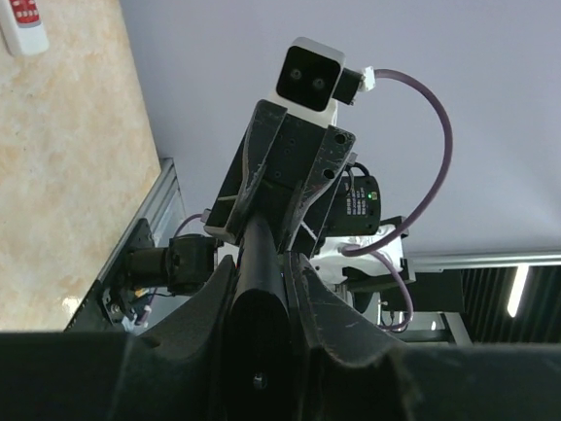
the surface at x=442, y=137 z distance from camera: 85.7 centimeters
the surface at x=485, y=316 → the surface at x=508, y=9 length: 382.5 centimeters
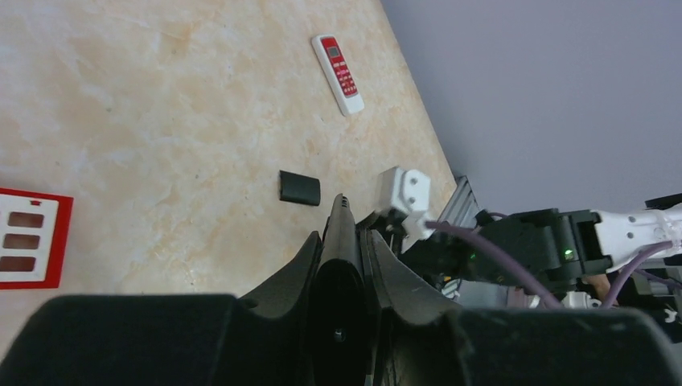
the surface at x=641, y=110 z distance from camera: 67.9 centimeters
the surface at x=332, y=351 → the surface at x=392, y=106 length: 66.1 centimeters
